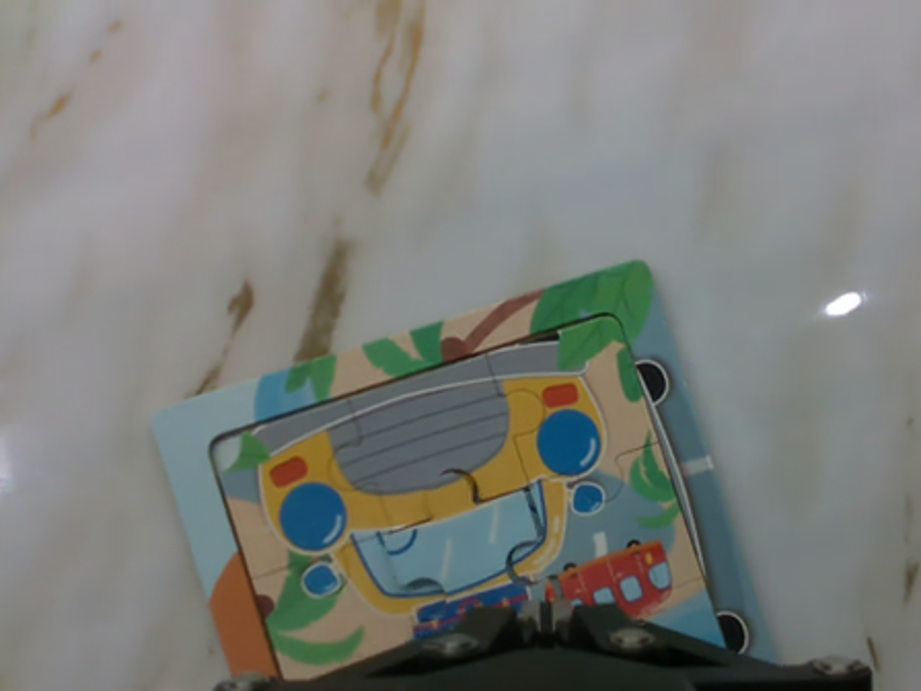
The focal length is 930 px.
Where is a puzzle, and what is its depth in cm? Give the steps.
Location: (445, 474)
Edges: (213, 604), (706, 450)
Size in pixels = √((706 − 213)² + (604 − 450)²) = 516 px
Actual size ≈ 14.5 cm
Depth = focal length × actual size ÷ size in pixels = 930 × 14.5 ÷ 516 = 26.1 cm
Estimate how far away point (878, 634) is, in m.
0.273
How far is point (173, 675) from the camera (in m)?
0.260
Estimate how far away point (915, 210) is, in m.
0.277
